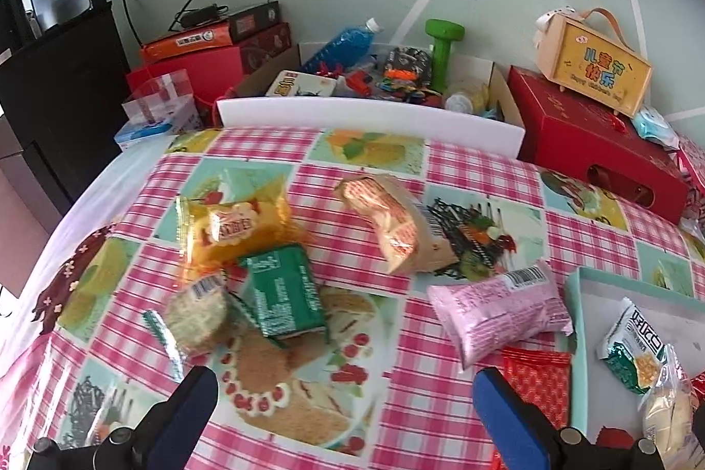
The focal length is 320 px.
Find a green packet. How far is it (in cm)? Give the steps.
Position in the image: (285, 299)
Endpoints: (252, 299), (315, 285)
Span in pixels = sqrt((315 - 252)**2 + (299 - 285)**2) = 65 px
True span ~ 4.3 cm
Distance from the camera = focal length * true span / span in pixels = 320 * 4.3 / 65 = 21.2 cm
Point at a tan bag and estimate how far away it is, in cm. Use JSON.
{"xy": [393, 226], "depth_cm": 21.2}
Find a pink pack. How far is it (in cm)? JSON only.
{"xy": [504, 313], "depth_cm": 17.9}
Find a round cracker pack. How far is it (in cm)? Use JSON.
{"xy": [198, 316], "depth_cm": 20.0}
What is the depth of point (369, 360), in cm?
20.1
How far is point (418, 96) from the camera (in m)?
0.438
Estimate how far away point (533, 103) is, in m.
0.340
